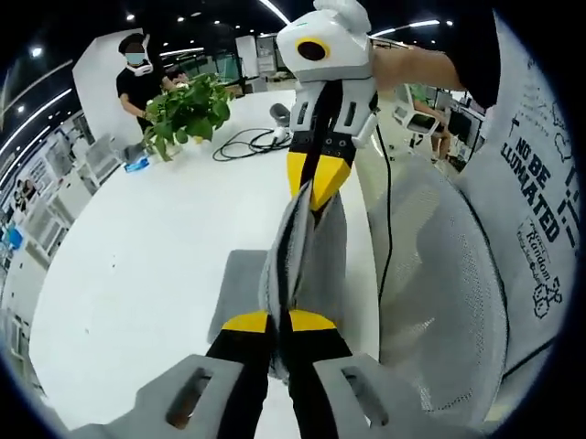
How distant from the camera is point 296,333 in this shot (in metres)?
0.080

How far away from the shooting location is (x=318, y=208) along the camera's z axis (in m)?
0.162

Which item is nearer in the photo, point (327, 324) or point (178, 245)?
point (327, 324)

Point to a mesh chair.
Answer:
(439, 302)

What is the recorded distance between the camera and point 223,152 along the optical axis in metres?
0.638

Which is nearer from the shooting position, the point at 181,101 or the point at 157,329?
the point at 157,329

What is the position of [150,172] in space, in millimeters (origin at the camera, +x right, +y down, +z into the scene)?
(-556, -204, 630)

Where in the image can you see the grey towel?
(297, 247)

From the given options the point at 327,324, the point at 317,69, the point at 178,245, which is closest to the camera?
the point at 327,324

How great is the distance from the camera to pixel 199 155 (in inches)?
25.50

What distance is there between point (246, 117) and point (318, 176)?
944 millimetres

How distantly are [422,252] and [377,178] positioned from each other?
174.3 cm

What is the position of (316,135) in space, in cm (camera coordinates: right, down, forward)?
(2.7, -7.9, 16.3)

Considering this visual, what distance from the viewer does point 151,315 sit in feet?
0.874

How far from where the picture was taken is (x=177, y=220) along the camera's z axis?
0.426 meters

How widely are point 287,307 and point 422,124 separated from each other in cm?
219.8

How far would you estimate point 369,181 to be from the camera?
1.752 m

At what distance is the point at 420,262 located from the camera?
0.253 meters

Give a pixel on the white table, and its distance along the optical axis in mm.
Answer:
(138, 264), 343 mm

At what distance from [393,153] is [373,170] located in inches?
21.11
